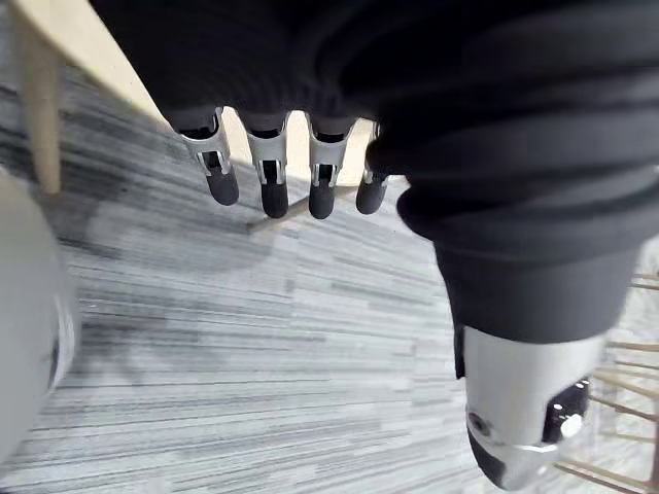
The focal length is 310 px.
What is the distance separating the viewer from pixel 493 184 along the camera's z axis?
0.185 ft

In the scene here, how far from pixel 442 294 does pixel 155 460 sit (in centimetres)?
85.2

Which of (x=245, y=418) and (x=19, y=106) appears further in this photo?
(x=245, y=418)

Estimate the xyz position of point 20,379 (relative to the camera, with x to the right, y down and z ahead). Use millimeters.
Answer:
(-187, 72, 181)

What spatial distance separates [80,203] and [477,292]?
0.623m

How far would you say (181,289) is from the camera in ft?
1.901

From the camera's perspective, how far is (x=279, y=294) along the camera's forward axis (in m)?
0.695

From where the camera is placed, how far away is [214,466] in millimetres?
597

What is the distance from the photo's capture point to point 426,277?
0.991m

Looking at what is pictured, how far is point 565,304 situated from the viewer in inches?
2.63

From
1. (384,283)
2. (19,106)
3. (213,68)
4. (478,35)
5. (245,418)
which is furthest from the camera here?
(384,283)

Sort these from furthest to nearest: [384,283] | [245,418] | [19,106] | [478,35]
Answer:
[384,283] → [245,418] → [19,106] → [478,35]

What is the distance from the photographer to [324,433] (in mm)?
742

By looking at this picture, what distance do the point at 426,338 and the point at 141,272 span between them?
788 mm

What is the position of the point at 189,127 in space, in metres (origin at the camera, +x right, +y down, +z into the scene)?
(-0.052, -0.046, 0.111)

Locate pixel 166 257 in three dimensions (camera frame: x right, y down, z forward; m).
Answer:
(-0.312, 0.002, 0.567)

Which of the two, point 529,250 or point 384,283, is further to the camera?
point 384,283

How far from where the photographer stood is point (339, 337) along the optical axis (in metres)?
0.782

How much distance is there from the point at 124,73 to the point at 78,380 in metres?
0.500

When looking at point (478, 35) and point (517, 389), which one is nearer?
point (478, 35)

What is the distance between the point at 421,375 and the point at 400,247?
0.394 metres

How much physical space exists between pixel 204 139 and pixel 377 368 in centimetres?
82.3

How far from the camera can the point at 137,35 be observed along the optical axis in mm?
66
